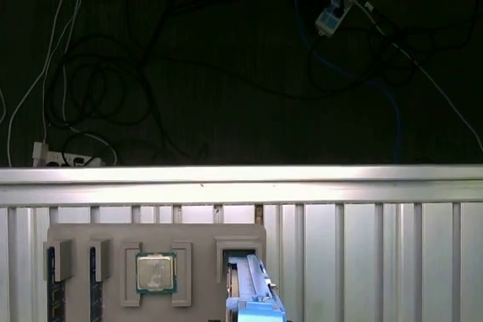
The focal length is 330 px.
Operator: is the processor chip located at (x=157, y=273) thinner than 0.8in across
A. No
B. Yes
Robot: A
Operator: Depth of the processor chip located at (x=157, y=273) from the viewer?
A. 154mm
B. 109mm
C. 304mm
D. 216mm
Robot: C
